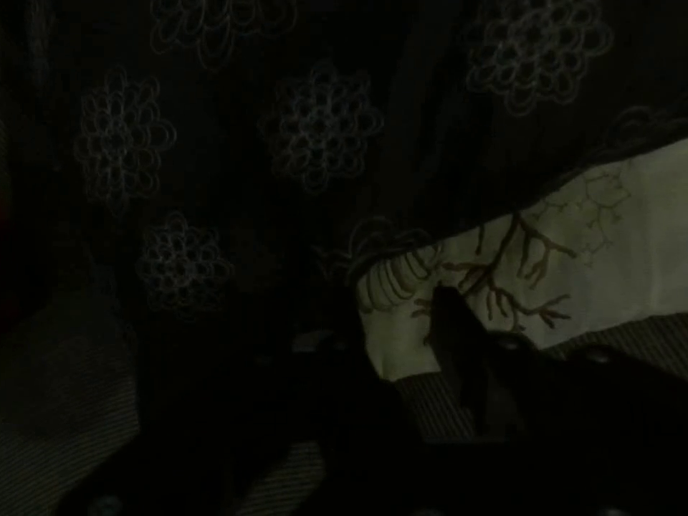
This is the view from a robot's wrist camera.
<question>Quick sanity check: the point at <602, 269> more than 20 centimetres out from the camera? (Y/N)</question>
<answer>Y.</answer>
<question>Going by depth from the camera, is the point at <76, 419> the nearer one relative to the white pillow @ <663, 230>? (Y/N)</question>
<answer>N.</answer>
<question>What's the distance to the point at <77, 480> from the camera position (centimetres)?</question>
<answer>45.8 centimetres.</answer>
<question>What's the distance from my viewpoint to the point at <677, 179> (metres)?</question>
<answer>0.361 metres.</answer>
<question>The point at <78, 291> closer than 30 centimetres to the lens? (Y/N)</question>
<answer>N.</answer>
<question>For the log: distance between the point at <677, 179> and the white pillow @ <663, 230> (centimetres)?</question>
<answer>3.6 centimetres.</answer>
